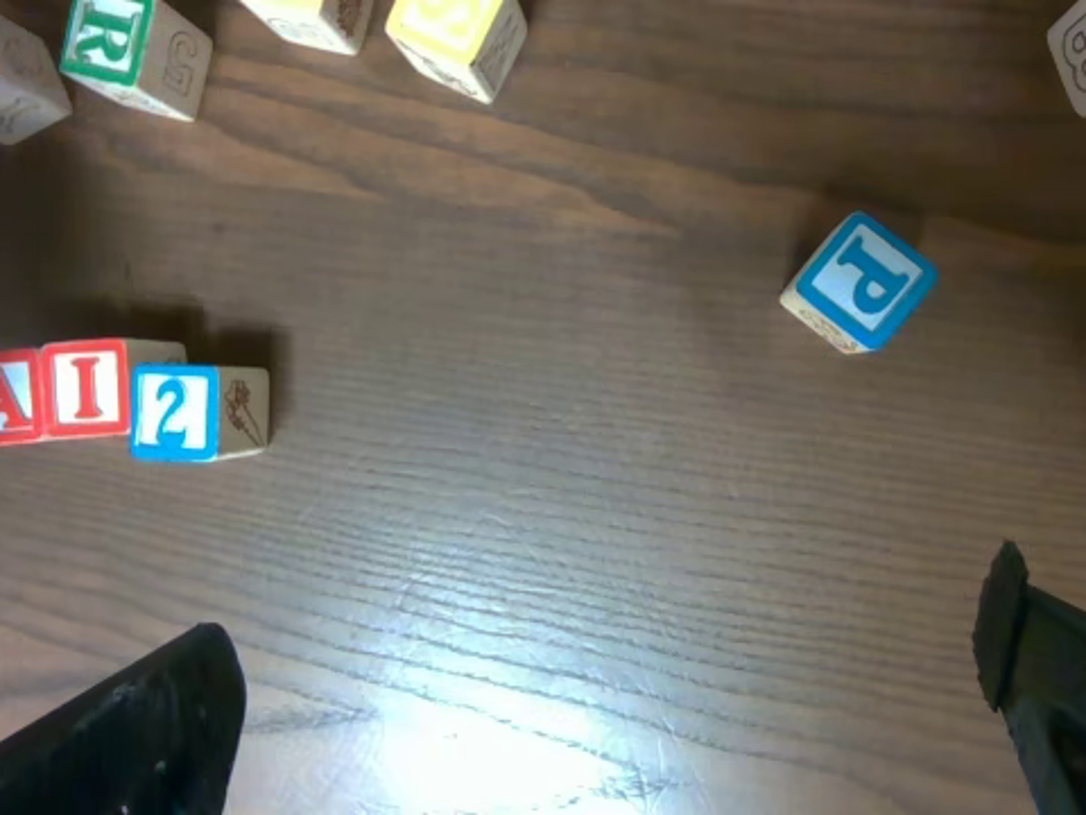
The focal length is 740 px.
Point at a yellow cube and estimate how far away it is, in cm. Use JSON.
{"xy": [458, 37], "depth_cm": 21.8}
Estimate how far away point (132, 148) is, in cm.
26.2
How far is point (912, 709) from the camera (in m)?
0.24
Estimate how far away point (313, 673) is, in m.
0.26
